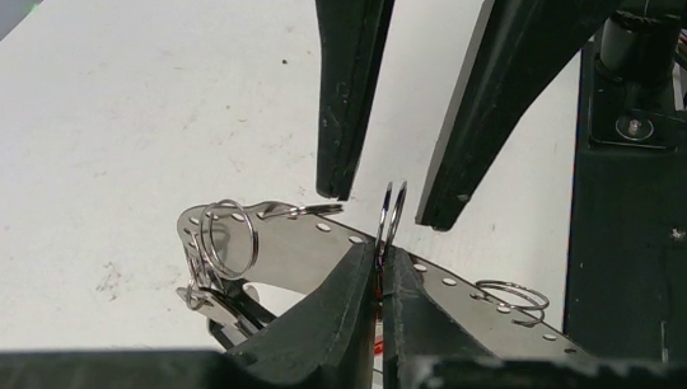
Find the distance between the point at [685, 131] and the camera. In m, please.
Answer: approximately 0.433 meters
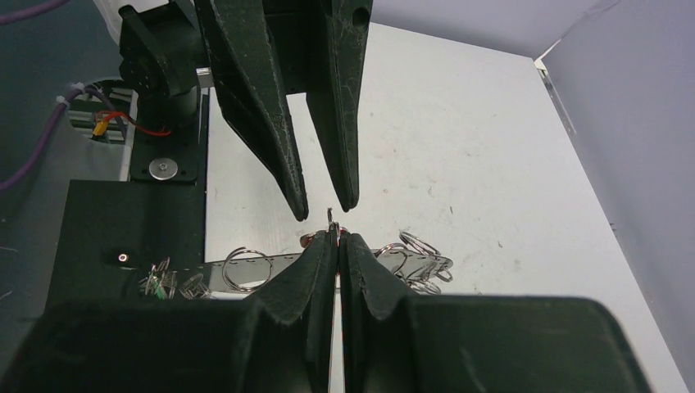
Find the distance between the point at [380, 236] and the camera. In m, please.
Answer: approximately 0.474 meters
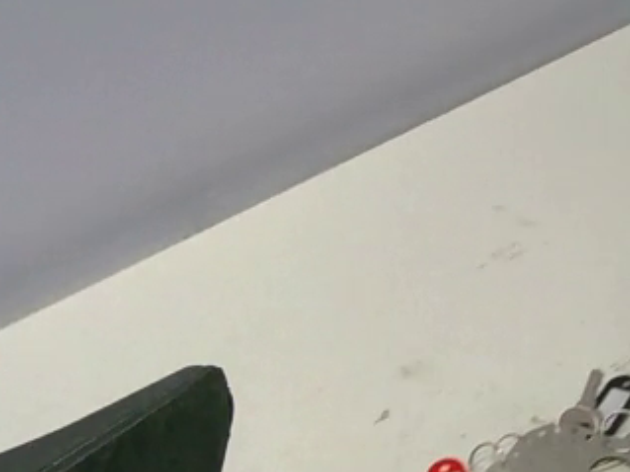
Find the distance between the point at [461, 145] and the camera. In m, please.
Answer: approximately 0.731 meters
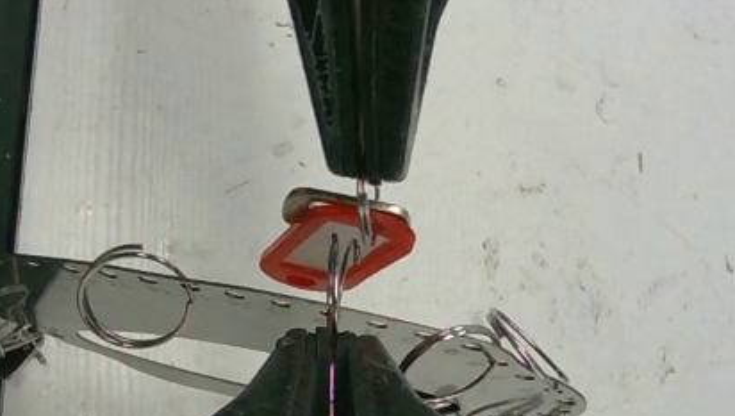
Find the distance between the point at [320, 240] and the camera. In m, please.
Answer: approximately 0.154 meters
